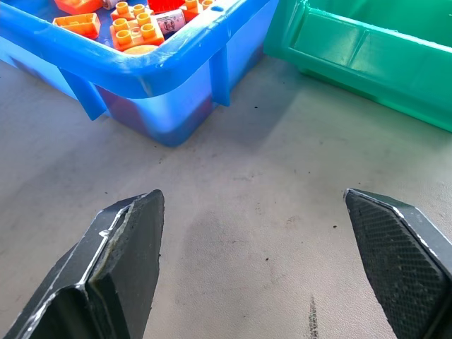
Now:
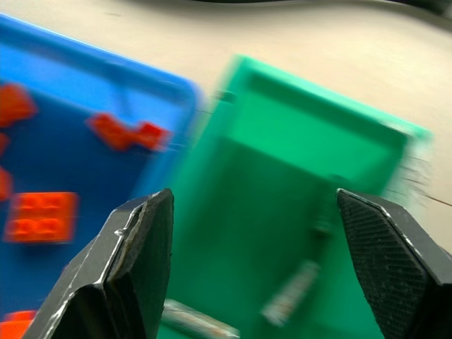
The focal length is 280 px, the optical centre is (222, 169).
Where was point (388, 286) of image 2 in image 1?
on the gripper
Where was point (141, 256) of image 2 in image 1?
on the gripper
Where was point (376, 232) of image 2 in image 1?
on the gripper
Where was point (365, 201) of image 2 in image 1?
on the gripper
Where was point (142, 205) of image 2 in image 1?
on the gripper
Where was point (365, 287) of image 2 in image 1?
on the gripper
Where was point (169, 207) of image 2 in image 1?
on the gripper
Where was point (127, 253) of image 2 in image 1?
on the gripper
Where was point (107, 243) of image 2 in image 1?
on the gripper
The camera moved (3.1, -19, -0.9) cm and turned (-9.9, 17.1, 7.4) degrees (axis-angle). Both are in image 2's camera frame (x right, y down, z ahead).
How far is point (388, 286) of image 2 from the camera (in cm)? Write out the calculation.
In image 1: it moves with the camera, so can't triangulate
Depth ≈ 6.8 cm
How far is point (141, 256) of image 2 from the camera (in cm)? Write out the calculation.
In image 1: it moves with the camera, so can't triangulate
Depth ≈ 6.4 cm
